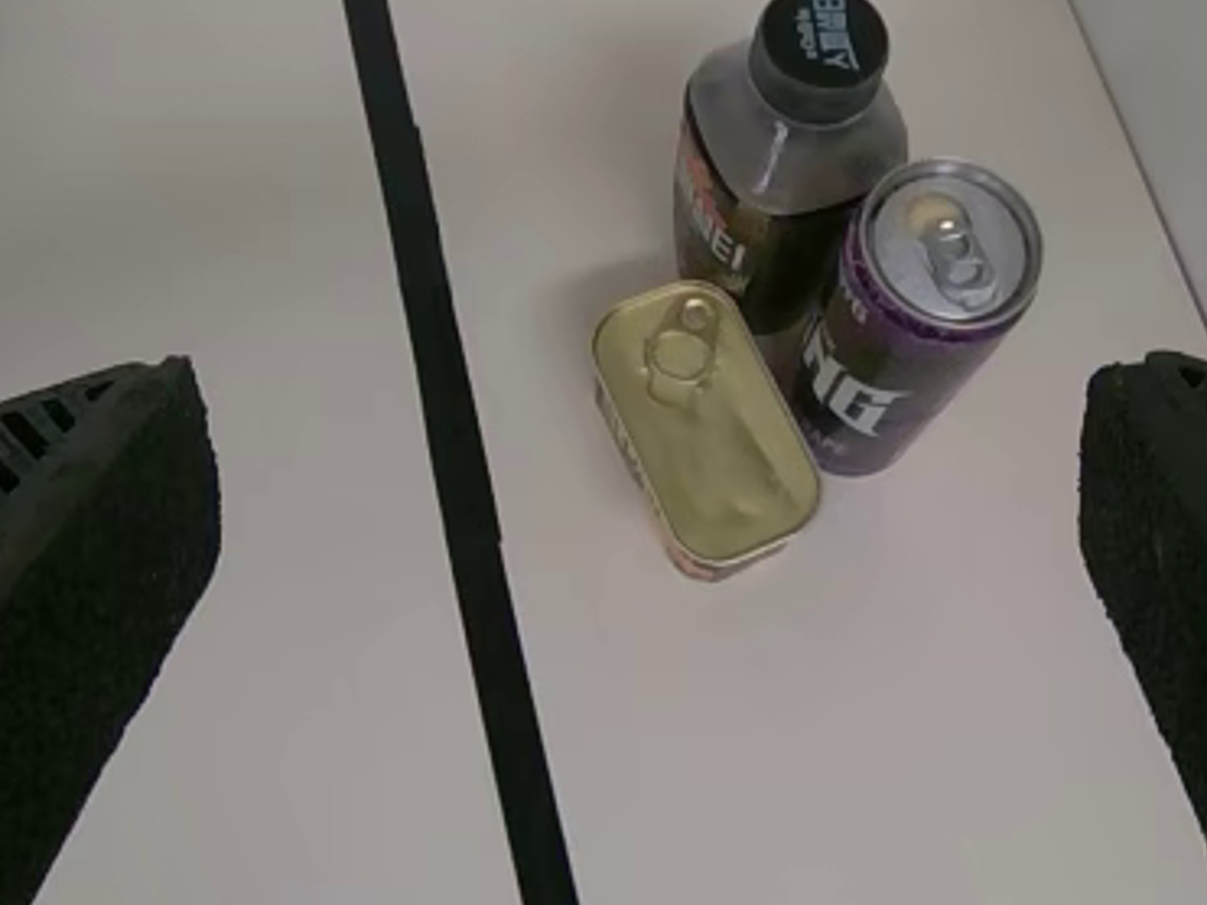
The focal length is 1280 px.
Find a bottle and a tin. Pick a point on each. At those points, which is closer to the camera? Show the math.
Bottle: pixel (756, 183), depth: about 40.3 cm
Tin: pixel (720, 460), depth: about 44.5 cm
Compare the depths: 40.3 < 44.5
Closer: bottle
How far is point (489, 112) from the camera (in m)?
0.536
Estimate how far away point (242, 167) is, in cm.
51.3
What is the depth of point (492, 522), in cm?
47.1
